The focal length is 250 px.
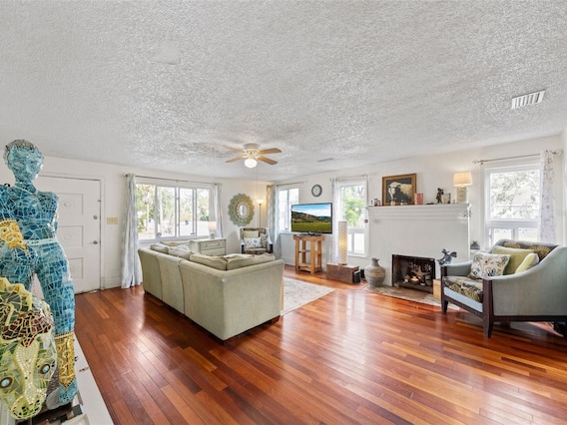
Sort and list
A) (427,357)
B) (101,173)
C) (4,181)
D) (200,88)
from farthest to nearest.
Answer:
(101,173)
(4,181)
(427,357)
(200,88)

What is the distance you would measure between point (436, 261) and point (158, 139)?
466 centimetres

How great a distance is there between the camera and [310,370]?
2.08 meters

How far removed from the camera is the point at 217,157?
400 centimetres

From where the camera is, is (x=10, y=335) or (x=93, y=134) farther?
(x=93, y=134)

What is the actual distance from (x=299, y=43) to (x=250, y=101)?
0.78 m

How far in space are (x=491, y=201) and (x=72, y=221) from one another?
677 cm

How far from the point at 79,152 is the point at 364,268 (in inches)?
205

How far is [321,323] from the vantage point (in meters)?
2.99

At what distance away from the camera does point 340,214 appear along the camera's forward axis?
5632mm

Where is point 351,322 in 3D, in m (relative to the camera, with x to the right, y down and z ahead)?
(0.83, 1.35, 3.04)

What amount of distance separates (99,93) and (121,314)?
274cm

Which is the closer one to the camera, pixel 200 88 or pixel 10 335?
pixel 10 335

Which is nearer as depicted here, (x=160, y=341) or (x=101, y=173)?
(x=160, y=341)

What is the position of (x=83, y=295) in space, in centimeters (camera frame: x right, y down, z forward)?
(-334, 139, 392)

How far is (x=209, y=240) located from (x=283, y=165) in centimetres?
248

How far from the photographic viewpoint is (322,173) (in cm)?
586

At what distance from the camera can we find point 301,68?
1.67m

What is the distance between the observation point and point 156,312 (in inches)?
128

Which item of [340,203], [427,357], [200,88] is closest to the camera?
[200,88]

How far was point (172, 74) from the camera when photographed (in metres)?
1.67

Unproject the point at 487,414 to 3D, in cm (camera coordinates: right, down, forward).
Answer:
(133, 132, 167)

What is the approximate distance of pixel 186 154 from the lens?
148 inches
